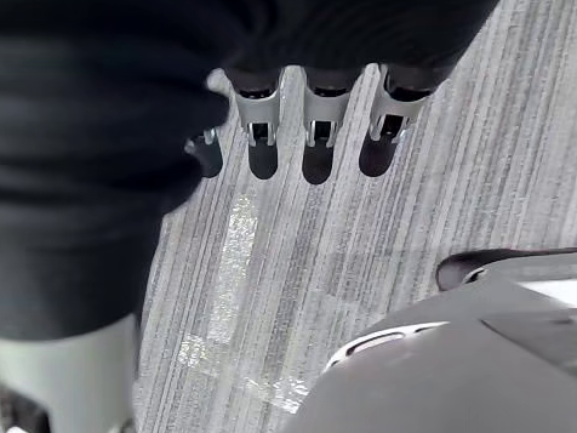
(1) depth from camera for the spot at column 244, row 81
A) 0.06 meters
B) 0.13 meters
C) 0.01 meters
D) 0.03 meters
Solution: B
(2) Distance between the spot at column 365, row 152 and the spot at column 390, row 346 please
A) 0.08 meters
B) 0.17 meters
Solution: A
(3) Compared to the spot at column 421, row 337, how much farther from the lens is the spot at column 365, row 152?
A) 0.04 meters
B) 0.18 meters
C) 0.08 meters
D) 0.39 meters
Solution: A
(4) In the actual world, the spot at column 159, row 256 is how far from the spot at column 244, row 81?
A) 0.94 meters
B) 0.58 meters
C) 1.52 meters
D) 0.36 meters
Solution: B
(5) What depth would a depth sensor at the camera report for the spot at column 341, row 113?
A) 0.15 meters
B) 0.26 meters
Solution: A
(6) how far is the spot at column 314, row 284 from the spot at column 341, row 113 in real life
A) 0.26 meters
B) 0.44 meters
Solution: B
